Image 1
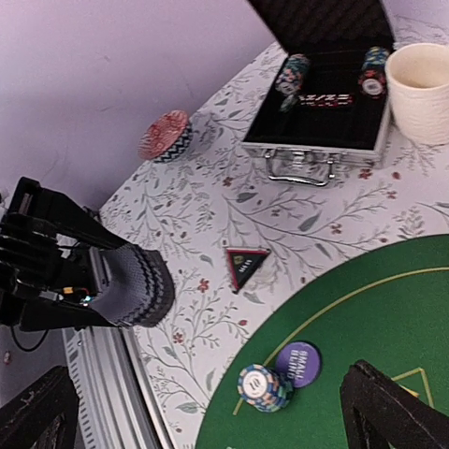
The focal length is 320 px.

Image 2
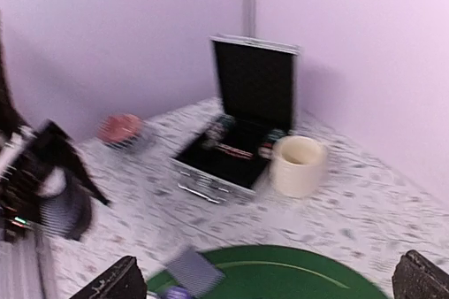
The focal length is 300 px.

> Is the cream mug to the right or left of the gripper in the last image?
right
